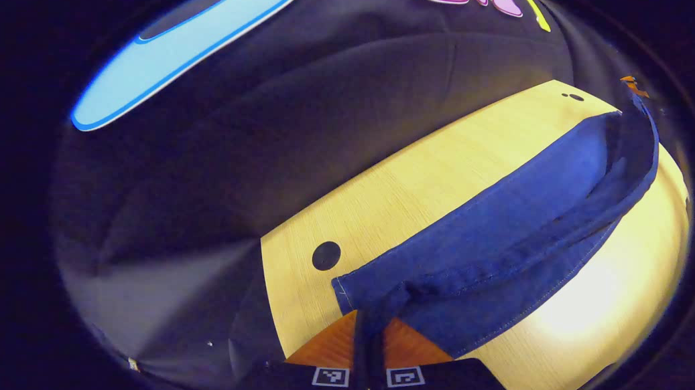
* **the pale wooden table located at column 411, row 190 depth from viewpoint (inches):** 13.6
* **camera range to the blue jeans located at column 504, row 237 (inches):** 8.3
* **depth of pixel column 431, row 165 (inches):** 14.2
